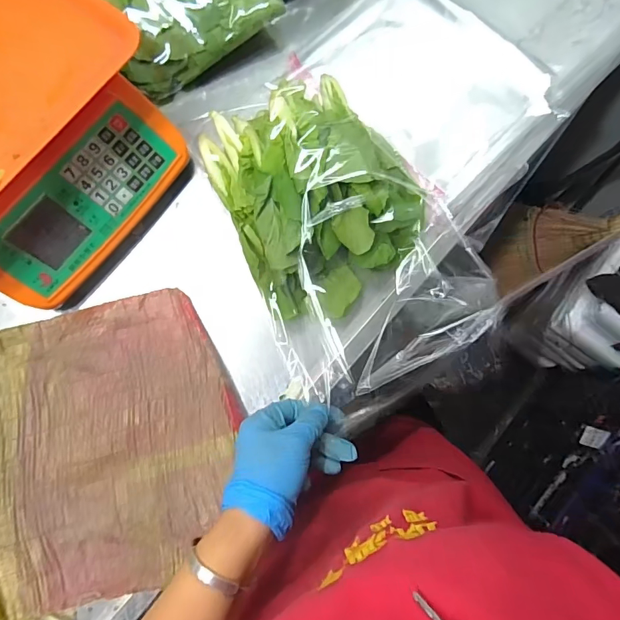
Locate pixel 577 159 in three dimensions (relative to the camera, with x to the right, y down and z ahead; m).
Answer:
(0.637, -0.361, 0.992)

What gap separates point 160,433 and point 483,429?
1.019 m

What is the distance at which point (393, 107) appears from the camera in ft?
1.643

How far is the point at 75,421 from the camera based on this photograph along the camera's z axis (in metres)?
0.441

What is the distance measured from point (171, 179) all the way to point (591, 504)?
828 millimetres

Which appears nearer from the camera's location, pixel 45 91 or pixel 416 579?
pixel 416 579

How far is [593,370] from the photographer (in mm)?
1007

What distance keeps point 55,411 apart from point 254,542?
26.8 centimetres

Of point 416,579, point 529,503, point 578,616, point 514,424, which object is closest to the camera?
point 578,616

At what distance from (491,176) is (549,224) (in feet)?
2.099

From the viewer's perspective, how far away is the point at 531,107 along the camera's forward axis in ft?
1.549

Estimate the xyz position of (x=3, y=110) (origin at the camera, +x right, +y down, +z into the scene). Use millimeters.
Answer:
(-267, -175, 367)

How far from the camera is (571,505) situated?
0.773 metres

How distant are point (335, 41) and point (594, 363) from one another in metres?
0.885

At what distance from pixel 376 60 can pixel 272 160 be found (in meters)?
0.216

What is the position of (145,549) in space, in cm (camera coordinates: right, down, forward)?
(-15.2, 22.0, 40.8)

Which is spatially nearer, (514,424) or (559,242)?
(559,242)

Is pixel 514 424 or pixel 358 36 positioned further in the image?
pixel 514 424

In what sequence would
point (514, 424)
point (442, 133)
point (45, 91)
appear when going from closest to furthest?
point (45, 91) < point (442, 133) < point (514, 424)

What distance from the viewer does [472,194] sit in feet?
1.516

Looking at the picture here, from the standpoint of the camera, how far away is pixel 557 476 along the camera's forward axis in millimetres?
855

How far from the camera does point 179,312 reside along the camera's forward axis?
0.451 metres

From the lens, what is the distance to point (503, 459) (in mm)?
1071
